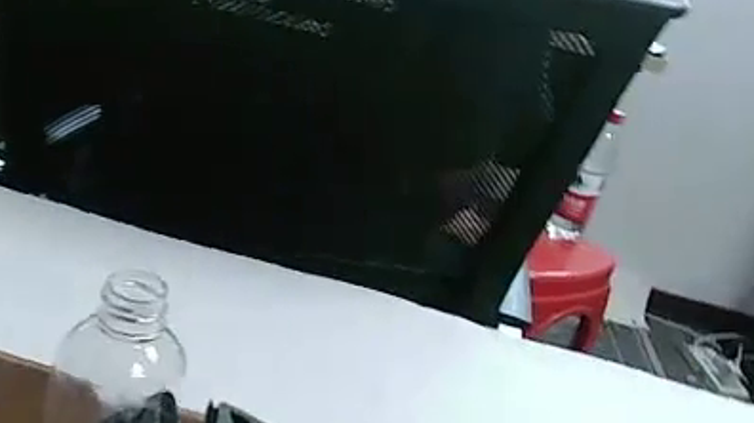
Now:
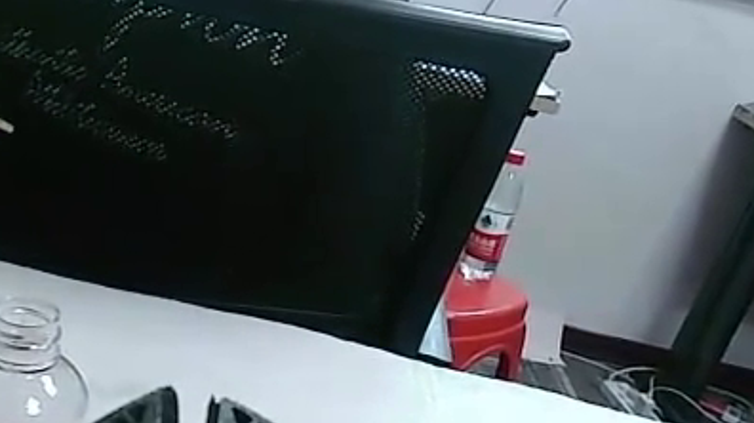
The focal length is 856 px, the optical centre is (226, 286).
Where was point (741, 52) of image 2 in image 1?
out of view
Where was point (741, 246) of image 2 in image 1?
out of view
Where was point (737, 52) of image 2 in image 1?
out of view
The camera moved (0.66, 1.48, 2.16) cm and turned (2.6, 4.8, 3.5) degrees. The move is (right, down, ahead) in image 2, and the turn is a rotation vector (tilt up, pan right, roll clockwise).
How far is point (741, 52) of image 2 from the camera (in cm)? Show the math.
Same point in image 1: out of view, so can't triangulate
Depth by eye ≈ 200.9 cm
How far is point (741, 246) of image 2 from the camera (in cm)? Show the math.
Same point in image 1: out of view, so can't triangulate
Depth by eye ≈ 209.2 cm
